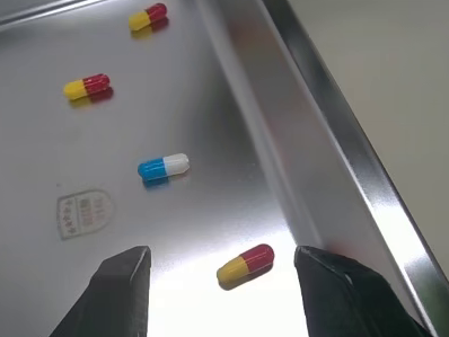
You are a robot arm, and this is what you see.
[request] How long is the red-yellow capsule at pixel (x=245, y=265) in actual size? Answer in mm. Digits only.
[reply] 20
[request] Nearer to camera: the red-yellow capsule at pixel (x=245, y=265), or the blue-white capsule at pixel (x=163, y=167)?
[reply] red-yellow capsule
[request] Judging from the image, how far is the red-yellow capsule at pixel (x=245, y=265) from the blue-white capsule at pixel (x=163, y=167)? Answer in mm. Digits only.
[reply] 50
